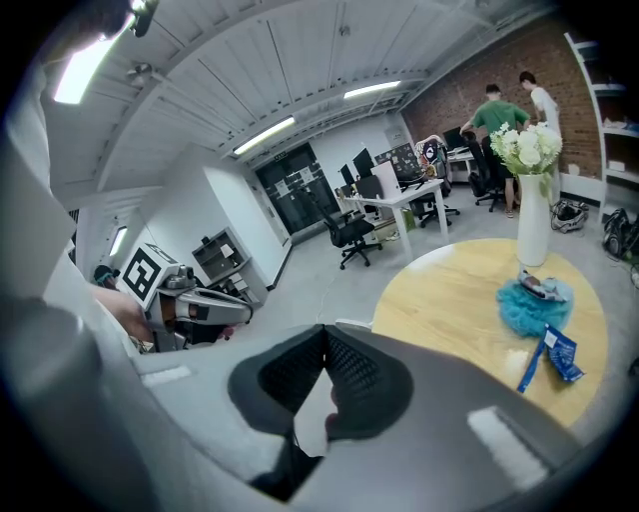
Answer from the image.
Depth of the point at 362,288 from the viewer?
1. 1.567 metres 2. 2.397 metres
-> 1. 1.567 metres
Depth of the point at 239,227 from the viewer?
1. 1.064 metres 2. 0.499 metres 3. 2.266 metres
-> 3. 2.266 metres
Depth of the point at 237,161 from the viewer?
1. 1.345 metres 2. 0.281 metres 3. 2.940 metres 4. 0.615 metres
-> 3. 2.940 metres
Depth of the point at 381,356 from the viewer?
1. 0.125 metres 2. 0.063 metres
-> 2. 0.063 metres
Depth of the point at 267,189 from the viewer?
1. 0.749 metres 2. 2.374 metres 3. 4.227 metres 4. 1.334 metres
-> 3. 4.227 metres
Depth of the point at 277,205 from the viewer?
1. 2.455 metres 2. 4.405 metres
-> 2. 4.405 metres
